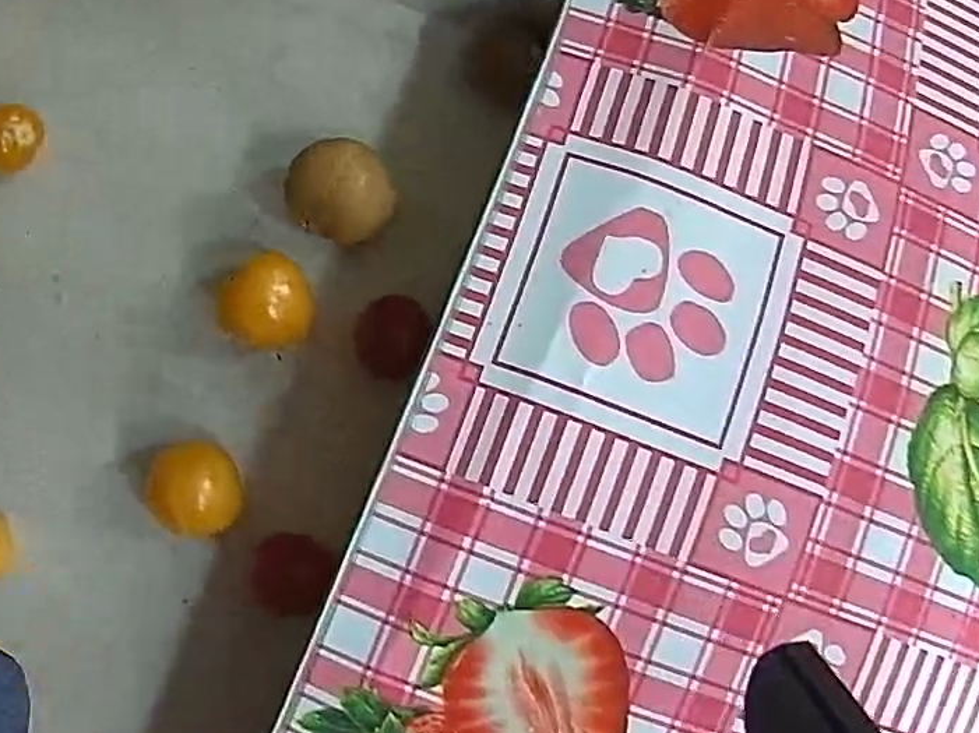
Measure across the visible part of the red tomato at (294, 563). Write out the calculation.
True size ≈ 2.2 cm
Edges: (277, 615), (304, 534)
Apparent size = sqrt((304 - 277)^2 + (615 - 534)^2) = 85 px
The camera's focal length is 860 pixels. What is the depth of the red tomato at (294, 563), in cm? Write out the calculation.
Distance = focal length * true size / apparent size = 860 * 2.2 / 85 = 22.3 cm
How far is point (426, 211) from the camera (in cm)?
22.5
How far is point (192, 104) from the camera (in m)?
0.24
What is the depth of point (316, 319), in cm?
22.5
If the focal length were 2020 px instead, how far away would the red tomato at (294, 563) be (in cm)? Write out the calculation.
Distance = focal length * true size / apparent size = 2020 * 2.2 / 85 = 52.3 cm
